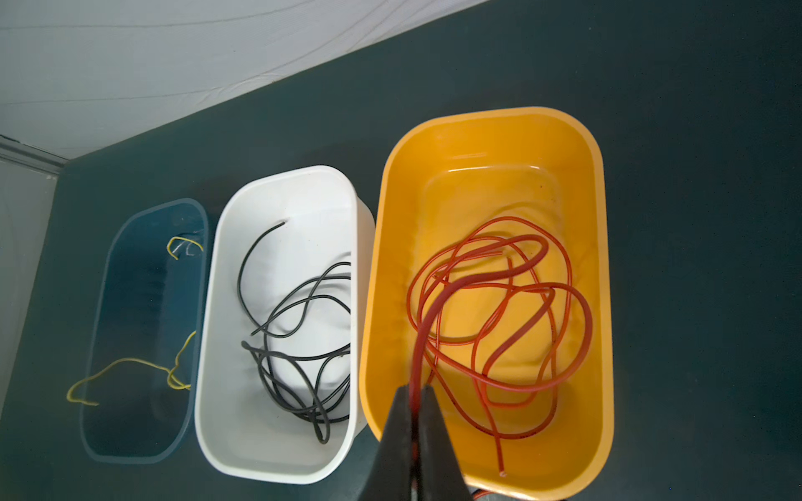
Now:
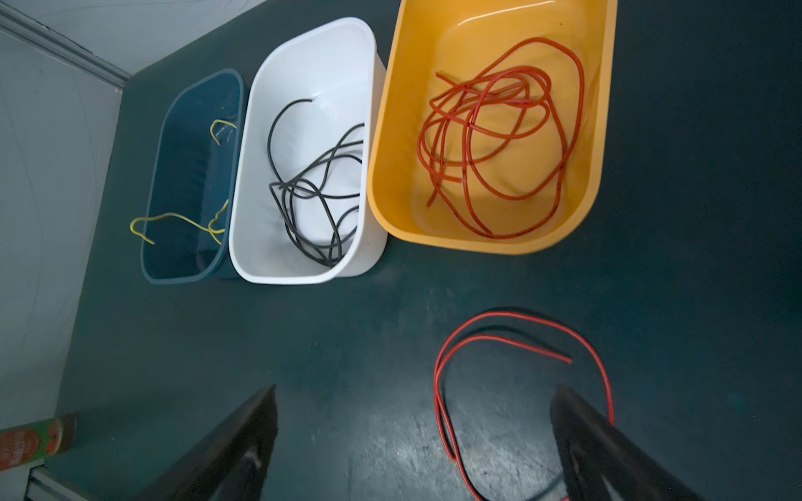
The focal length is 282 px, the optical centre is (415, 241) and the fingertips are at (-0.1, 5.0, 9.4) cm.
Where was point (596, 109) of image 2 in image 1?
[599, 325]
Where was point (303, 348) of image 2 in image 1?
out of view
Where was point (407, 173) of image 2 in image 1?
[398, 341]
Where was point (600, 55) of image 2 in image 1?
[595, 255]
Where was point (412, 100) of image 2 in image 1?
[400, 257]
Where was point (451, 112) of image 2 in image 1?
[441, 278]
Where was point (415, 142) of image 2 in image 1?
[405, 303]
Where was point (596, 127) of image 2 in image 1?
[603, 349]
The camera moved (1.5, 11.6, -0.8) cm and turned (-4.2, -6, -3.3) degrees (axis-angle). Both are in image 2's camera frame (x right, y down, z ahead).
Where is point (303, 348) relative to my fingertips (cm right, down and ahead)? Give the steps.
Same point in image 1: out of view, so can't triangulate
Estimated depth ≈ 30.7 cm
Right of the camera ≈ -12.2 cm
Down from the camera ≈ 11.0 cm
Offset = (right, down, depth) − fingertips = (-12.2, 11.0, 30.7) − (-0.1, 5.0, 9.4) = (-12.1, 6.0, 21.3) cm
Between the fingers? no
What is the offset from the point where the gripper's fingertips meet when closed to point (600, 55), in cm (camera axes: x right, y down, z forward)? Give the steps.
Same point in image 1: (595, 255)
Lens distortion: small
With the camera's turn undone = (595, 255) rotated by (4.2, 6, 3.3) degrees = (639, 247)
Disparity in y = 247 − 55 = 192 px
Pixels from centre = 247 − 241 = 6 px
Depth = (focal length × move down − pixels from centre × move ahead) / disparity = (282 × 11.6 − 6 × (-0.8)) / 192 = (3271.2 − (-4.8)) / 192 = 3276 / 192 = 17.1 cm
Right of the camera ≈ 11.3 cm
Down from the camera ≈ -10.7 cm
Offset = (right, down, depth) − fingertips = (11.3, -10.7, 17.1) − (-0.1, 5.0, 9.4) = (11.4, -15.7, 7.7) cm
Between the fingers? no
